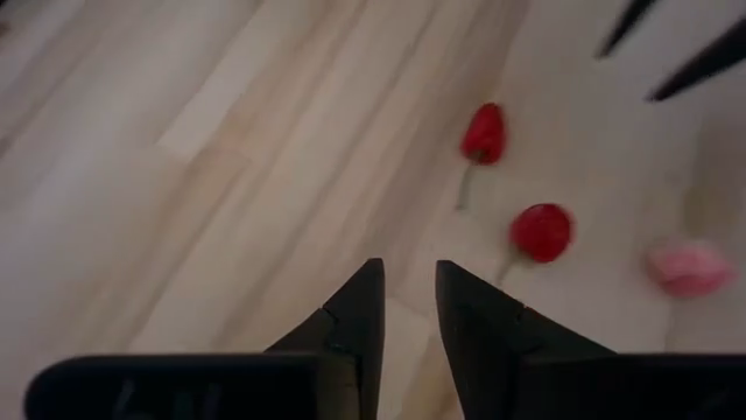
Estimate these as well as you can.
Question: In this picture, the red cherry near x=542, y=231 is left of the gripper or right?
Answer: Right

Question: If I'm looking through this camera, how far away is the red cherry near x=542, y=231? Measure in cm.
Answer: 16.2 cm

